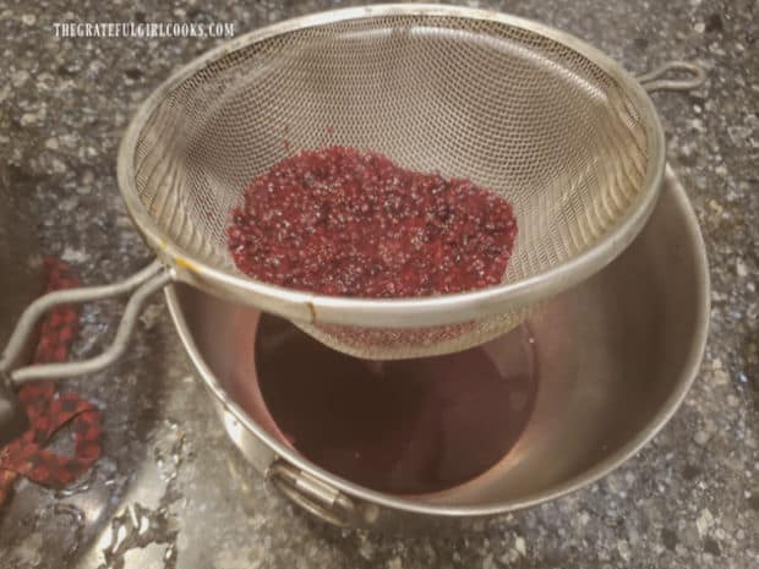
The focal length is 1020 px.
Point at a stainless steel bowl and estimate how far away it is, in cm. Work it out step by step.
Pixel: (578, 394)
Edge pixels: (236, 442), (703, 339)
Size in the image = √((703 − 236)² + (442 − 339)²) = 478 px
Real size ≈ 20.5 cm
Distance from the camera = focal length × real size ÷ size in the image = 1020 × 20.5 ÷ 478 = 43.7 cm
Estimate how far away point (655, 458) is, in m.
0.450
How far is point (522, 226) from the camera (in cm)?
47.6
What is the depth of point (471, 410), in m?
0.461
